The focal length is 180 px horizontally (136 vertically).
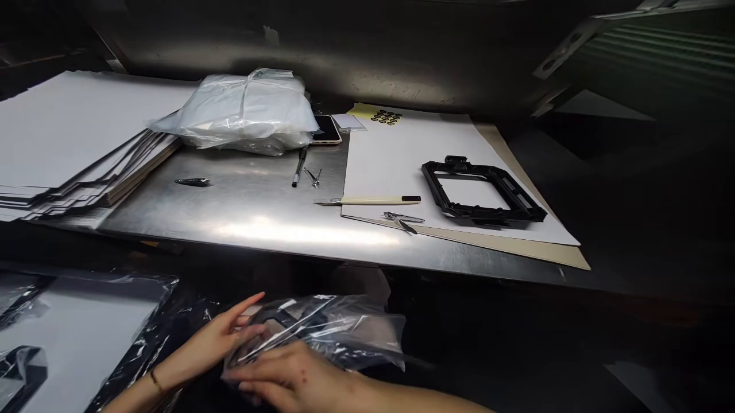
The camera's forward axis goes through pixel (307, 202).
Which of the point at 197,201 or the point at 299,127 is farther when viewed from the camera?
the point at 299,127

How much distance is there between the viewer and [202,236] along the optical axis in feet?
0.761

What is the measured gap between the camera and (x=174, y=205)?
26.6 cm

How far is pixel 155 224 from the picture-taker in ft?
0.795

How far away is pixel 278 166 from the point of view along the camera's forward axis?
33.7 cm

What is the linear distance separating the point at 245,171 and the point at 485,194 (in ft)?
1.346

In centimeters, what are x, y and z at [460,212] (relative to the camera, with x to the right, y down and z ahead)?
(21.0, 1.9, 25.0)

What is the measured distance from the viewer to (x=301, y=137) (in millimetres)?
333

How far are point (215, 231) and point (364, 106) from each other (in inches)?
22.09

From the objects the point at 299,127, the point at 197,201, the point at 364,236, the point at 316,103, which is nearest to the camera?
the point at 364,236

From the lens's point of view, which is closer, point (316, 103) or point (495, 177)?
point (495, 177)

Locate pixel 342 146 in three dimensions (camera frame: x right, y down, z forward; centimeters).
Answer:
(7.4, -15.9, 38.4)

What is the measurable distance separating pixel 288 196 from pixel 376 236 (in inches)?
5.85

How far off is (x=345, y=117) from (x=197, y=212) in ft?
1.477

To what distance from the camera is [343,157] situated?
35.4cm

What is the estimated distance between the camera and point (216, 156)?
1.170 feet

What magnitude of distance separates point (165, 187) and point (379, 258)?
34.6cm

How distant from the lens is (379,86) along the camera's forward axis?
47.7cm

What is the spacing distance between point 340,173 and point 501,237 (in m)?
0.261

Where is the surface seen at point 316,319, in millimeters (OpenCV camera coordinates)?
(13, 214, 250)

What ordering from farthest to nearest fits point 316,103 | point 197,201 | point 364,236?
point 316,103 > point 197,201 > point 364,236

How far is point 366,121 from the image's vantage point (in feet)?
1.506
